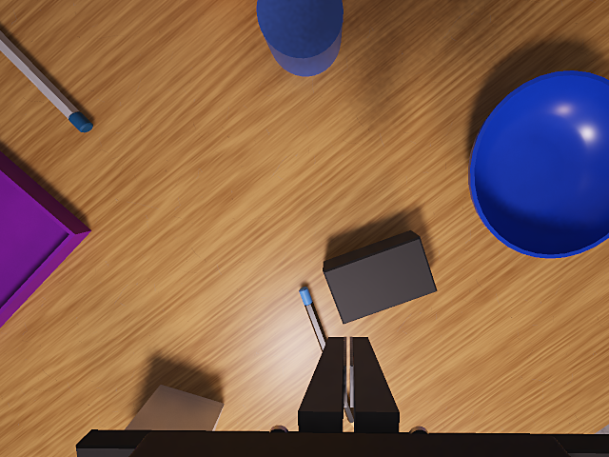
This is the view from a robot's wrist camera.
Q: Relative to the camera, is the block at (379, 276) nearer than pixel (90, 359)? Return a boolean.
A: True
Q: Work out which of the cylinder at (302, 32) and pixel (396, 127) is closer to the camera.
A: The cylinder at (302, 32).
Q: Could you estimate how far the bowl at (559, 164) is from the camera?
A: 23.5 cm.
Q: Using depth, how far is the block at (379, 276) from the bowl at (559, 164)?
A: 17.2 cm.
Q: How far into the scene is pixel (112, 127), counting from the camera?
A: 26.4 cm.
